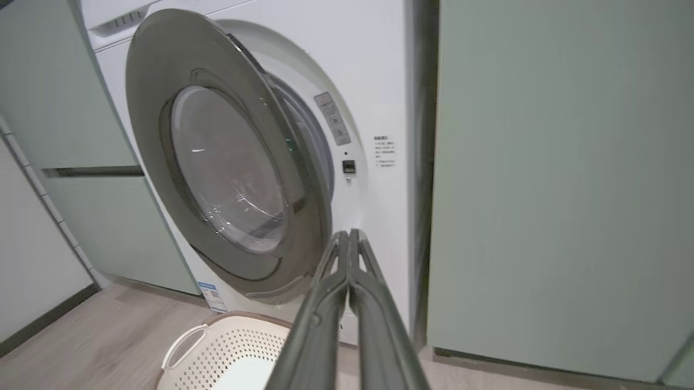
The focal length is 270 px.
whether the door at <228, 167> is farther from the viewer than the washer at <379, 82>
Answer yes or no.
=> yes
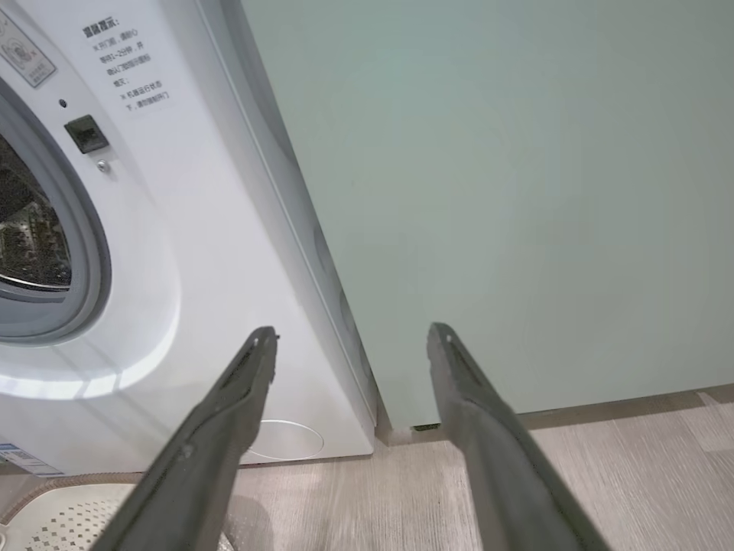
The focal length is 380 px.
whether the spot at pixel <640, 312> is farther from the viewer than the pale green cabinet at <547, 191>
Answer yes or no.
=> yes
